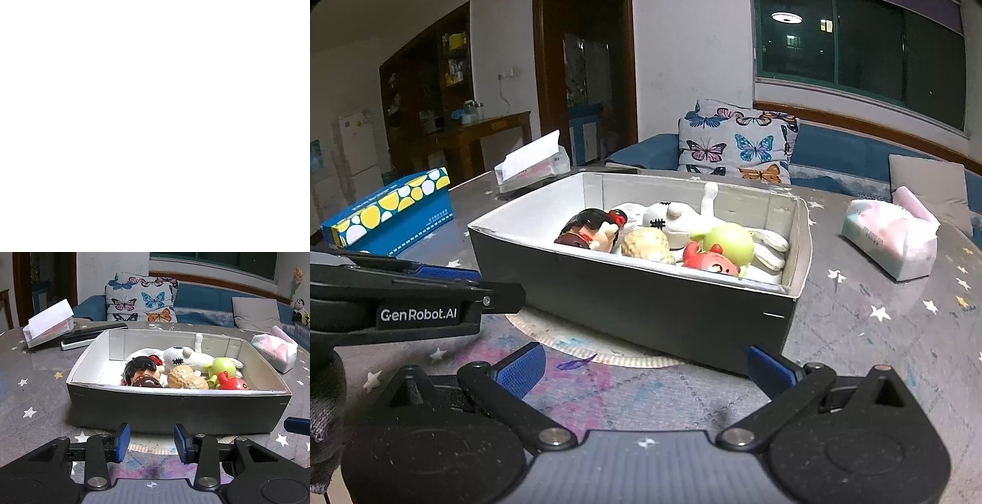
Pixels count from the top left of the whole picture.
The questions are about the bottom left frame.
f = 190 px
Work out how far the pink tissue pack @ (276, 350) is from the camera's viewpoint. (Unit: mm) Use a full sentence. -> The camera sees the pink tissue pack @ (276, 350) at a depth of 392 mm.
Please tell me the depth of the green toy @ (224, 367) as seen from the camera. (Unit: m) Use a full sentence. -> Seen from the camera, the green toy @ (224, 367) lies at a depth of 0.295 m.
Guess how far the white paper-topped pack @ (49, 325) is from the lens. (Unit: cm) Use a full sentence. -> The camera sees the white paper-topped pack @ (49, 325) at a depth of 38.8 cm.
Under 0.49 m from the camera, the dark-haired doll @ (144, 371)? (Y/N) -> Y
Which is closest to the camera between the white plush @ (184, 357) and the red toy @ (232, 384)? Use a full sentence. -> In the depth comparison of the white plush @ (184, 357) and the red toy @ (232, 384), the closer one is the red toy.
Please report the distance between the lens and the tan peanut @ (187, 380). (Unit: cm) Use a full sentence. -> In this image, the depth of the tan peanut @ (187, 380) is roughly 27.1 cm.
